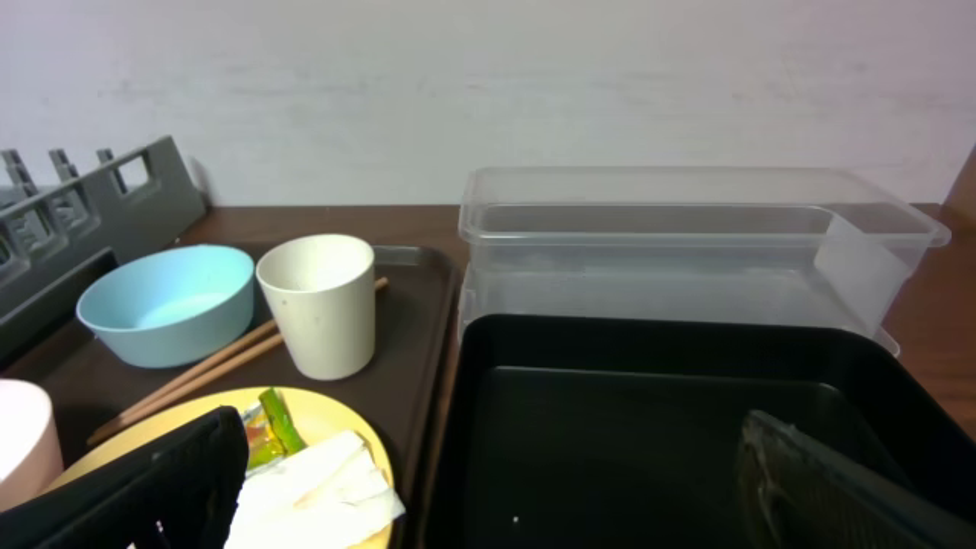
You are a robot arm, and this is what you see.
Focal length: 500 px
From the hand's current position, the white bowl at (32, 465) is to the left.
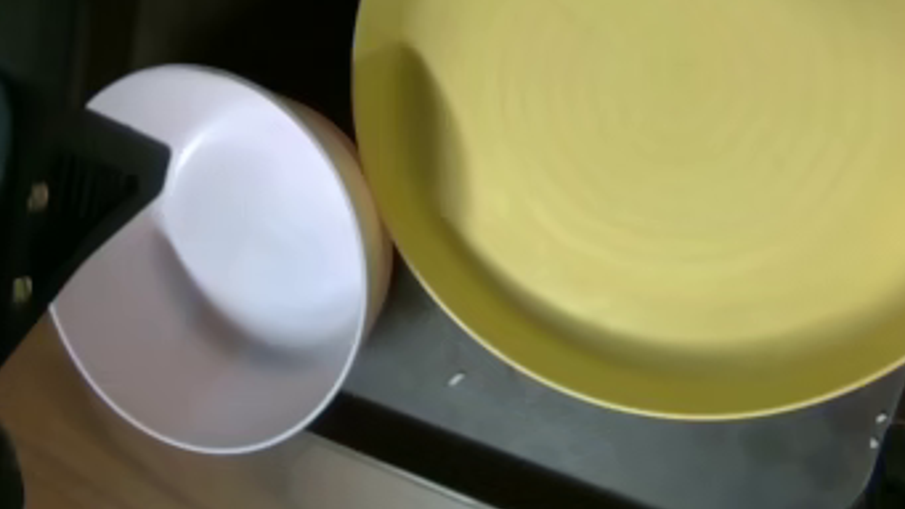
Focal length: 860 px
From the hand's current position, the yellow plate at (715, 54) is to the right.
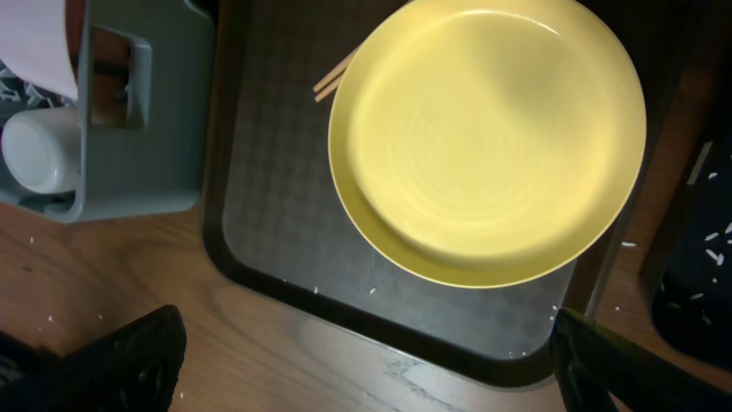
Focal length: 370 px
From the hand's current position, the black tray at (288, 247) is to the left.
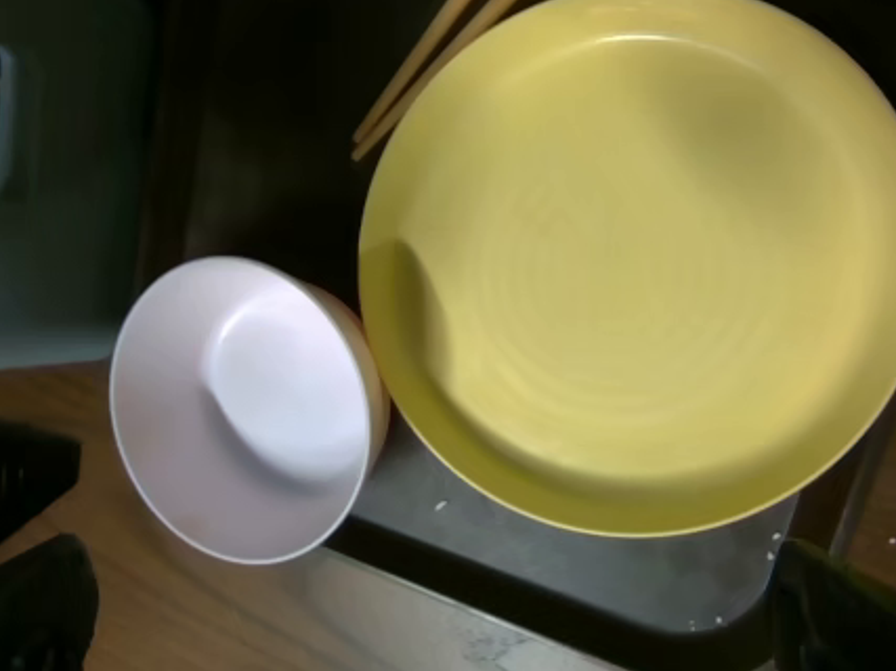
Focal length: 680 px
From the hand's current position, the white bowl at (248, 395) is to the left.
